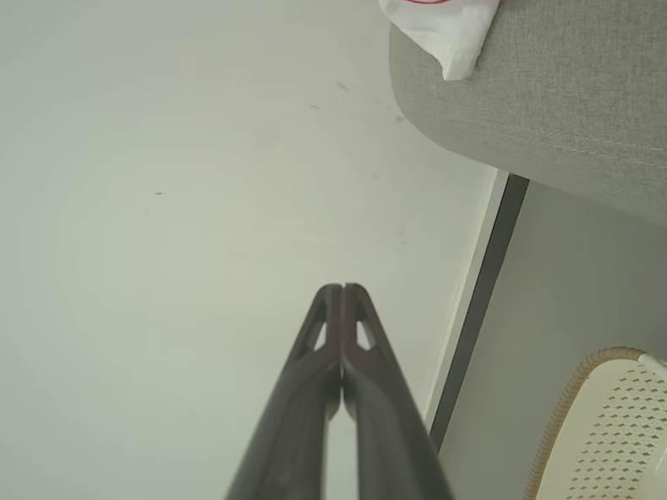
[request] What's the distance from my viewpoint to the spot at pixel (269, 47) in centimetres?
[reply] 57.8
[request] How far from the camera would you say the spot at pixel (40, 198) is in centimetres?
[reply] 62.0
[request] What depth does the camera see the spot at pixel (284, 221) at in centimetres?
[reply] 67.1
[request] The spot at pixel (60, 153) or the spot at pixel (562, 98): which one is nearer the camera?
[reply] spot at pixel (562, 98)
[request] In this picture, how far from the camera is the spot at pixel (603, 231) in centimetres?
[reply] 54.5
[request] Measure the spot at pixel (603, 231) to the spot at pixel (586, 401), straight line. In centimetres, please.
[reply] 26.0
